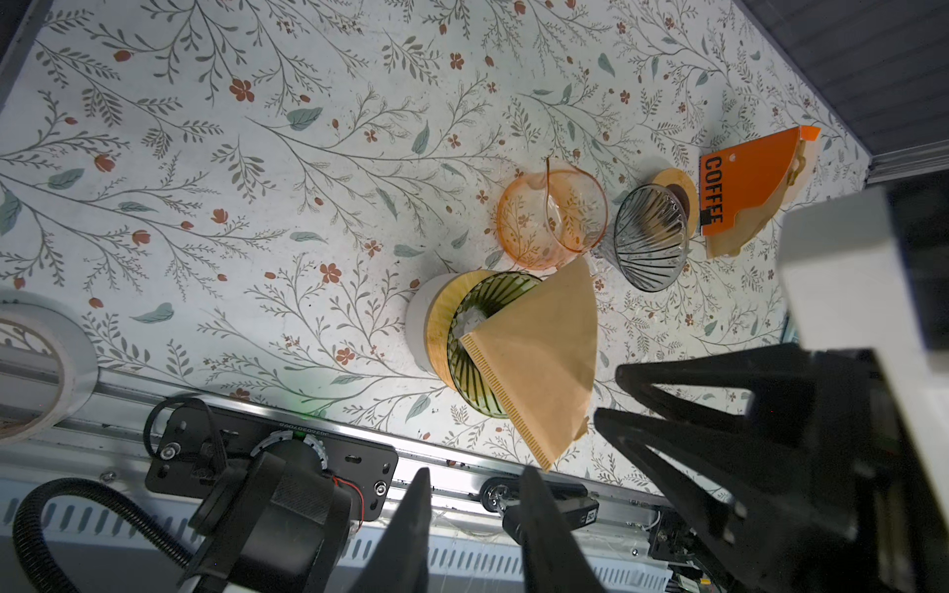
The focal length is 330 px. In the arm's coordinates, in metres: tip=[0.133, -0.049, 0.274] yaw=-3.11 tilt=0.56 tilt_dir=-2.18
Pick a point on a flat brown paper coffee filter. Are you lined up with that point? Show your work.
Flat brown paper coffee filter: at (539, 349)
Going straight down, the gripper lands at: (378, 343)
Offset right in the picture ~ 0.088 m
Offset up in the picture ~ 0.014 m
Picture right, in the arm's axes = (cos(yaw), sin(yaw)) = (cos(-3.11), sin(-3.11)) = (-1.000, -0.032)
Picture up, in the arm's axes = (-sin(yaw), cos(yaw)) = (0.032, -1.000)
Move = offset right * picture right + offset up * picture up = 0.088 * (-1.000, -0.032) + 0.014 * (0.032, -1.000) = (-0.088, -0.017) m
New position = tip + move = (0.133, -0.049) + (-0.088, -0.017) = (0.045, -0.066) m
Length of the move = sqrt((-0.088)**2 + (-0.017)**2) = 0.090 m
Lined up (within 0.02 m)? 0.090 >= 0.02, so no
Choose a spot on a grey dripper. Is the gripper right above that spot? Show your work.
Grey dripper: at (652, 236)
Going straight down, the gripper lands at: (378, 343)
Offset right in the picture ~ 0.316 m
Offset up in the picture ~ 0.111 m
Picture right, in the arm's axes = (cos(yaw), sin(yaw)) = (cos(-3.11), sin(-3.11)) = (-1.000, -0.032)
Picture up, in the arm's axes = (-sin(yaw), cos(yaw)) = (0.032, -1.000)
Move = offset right * picture right + offset up * picture up = 0.316 * (-1.000, -0.032) + 0.111 * (0.032, -1.000) = (-0.312, -0.121) m
New position = tip + move = (0.133, -0.049) + (-0.312, -0.121) = (-0.179, -0.170) m
Length of the move = sqrt((-0.312)**2 + (-0.121)**2) = 0.335 m
Lined up (within 0.02 m)? 0.335 >= 0.02, so no
